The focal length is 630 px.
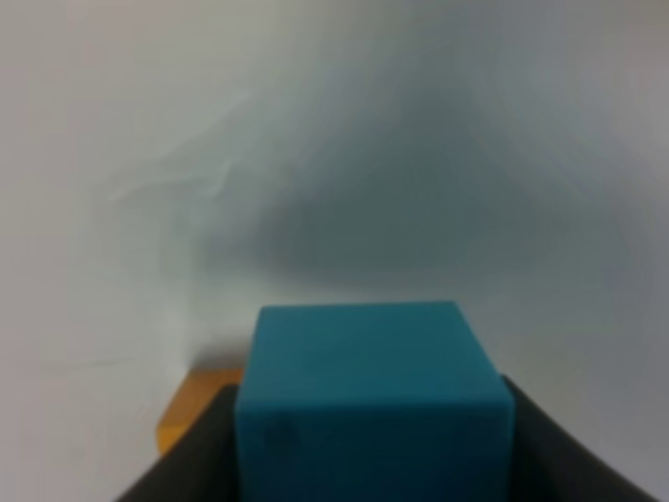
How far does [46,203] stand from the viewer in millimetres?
204

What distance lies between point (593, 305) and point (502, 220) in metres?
0.040

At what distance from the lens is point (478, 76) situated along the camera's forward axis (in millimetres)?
195

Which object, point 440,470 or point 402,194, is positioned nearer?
point 440,470

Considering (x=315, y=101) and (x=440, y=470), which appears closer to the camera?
(x=440, y=470)

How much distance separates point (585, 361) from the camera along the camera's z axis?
207 mm

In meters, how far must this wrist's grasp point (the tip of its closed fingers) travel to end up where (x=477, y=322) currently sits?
0.096

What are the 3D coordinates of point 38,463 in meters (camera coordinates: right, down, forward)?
(-0.100, 0.071, 0.216)

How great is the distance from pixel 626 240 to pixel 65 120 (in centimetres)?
17.8

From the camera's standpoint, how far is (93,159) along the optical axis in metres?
0.200

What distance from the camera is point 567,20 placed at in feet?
0.631

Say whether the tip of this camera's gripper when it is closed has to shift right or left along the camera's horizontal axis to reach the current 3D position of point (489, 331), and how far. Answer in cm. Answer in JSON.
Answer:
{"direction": "right", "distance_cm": 4.7}

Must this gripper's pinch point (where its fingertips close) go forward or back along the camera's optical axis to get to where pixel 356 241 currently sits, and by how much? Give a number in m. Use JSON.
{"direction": "forward", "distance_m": 0.084}

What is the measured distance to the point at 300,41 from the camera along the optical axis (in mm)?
194

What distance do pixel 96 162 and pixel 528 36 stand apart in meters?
0.138

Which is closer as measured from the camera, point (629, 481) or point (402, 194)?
point (629, 481)

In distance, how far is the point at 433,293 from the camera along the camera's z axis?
205 mm

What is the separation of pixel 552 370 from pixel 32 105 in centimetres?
18.3

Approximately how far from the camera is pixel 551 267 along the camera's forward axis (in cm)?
20.3

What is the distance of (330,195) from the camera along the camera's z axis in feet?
0.660

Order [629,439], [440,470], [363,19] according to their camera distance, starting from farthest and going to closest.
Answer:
[363,19] → [440,470] → [629,439]

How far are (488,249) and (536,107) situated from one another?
0.046m

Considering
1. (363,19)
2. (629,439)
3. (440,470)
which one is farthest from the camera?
(363,19)

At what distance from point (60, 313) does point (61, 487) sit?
0.136m

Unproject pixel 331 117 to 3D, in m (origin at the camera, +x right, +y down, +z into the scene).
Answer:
(-0.002, -0.042, 0.197)

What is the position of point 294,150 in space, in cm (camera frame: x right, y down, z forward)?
(-1.3, -3.2, 19.9)

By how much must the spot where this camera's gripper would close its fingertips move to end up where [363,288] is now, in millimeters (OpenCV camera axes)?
(6, -18, 85)
